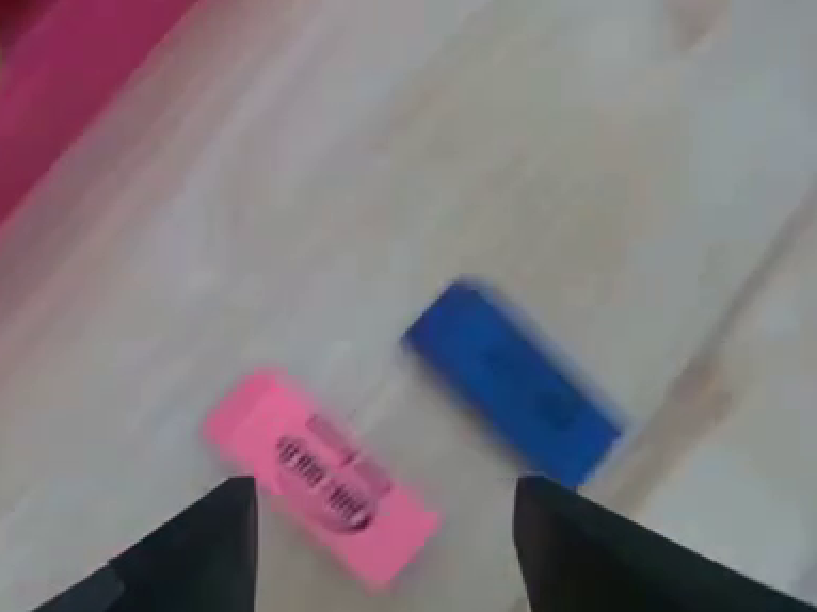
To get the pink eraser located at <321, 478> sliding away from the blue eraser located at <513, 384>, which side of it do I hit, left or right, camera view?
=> right
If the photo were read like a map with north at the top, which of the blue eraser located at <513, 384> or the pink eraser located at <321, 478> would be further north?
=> the blue eraser
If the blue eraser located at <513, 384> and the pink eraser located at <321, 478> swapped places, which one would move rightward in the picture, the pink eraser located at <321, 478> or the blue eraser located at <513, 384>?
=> the pink eraser
